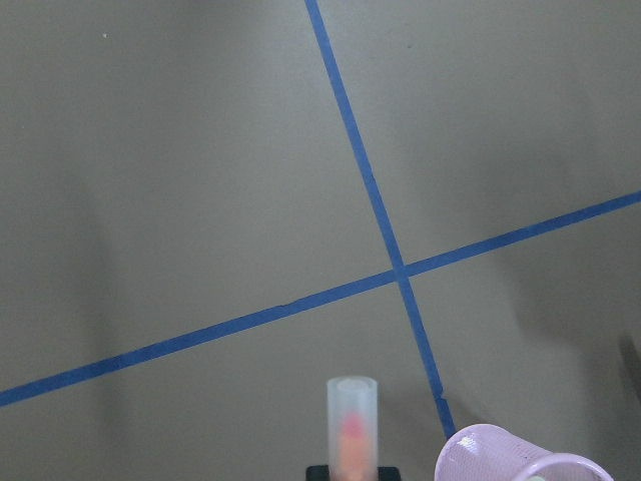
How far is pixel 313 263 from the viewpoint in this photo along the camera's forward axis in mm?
389

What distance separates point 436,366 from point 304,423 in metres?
0.120

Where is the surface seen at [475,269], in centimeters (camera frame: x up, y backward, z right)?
(-2.4, -41.5, 13.8)

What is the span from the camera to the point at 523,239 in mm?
429

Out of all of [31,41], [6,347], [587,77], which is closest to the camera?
[6,347]

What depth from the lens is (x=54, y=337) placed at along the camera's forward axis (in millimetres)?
344

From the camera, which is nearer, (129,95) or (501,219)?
(129,95)

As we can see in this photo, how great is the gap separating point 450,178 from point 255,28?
219 mm

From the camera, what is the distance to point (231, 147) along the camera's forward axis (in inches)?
15.38

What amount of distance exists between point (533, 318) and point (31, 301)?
0.414 meters

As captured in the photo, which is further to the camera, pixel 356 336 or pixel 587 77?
pixel 587 77

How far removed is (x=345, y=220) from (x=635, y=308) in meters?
0.293

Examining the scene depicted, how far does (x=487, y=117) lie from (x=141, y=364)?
37.2 centimetres

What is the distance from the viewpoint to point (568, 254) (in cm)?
43.6

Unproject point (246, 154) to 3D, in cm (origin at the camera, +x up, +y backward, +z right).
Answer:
(7.4, -39.2, -6.2)

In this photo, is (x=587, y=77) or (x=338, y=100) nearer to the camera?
(x=338, y=100)

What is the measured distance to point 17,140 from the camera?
359 millimetres

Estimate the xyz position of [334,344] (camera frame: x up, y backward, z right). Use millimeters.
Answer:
(-84, -382, 11)

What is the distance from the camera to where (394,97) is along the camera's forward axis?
16.78 inches

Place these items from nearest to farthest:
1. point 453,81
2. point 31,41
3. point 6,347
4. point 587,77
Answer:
point 6,347, point 31,41, point 453,81, point 587,77

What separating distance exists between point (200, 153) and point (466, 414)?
0.312 meters

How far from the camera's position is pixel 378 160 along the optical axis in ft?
1.358

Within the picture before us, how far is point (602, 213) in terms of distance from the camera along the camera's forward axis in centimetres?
45.0
